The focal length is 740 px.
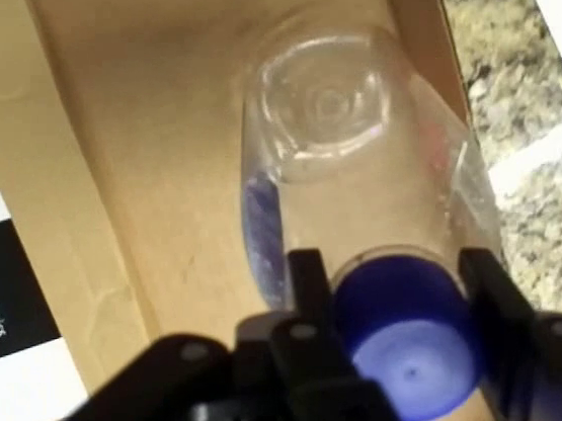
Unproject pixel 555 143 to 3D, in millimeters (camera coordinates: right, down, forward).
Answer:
(129, -31, 353)

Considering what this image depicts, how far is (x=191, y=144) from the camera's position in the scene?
0.326 m

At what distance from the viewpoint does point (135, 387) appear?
4.27 inches

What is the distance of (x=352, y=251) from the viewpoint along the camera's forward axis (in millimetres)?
170

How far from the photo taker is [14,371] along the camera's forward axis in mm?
312

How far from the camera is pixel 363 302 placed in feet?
0.468

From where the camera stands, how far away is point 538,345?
125 millimetres

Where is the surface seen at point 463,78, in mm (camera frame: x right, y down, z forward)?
(81, -59, 335)

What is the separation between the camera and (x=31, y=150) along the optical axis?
292mm

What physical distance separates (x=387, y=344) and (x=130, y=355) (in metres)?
0.212

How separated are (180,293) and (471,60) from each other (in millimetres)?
169

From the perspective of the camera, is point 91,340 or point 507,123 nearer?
point 91,340

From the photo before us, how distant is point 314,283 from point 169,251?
195 millimetres

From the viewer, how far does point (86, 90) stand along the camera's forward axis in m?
0.312

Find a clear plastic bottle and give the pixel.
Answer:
(333, 132)

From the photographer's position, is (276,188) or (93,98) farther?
(93,98)

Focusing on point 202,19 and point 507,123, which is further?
point 507,123

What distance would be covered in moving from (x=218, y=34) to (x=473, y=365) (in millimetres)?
213
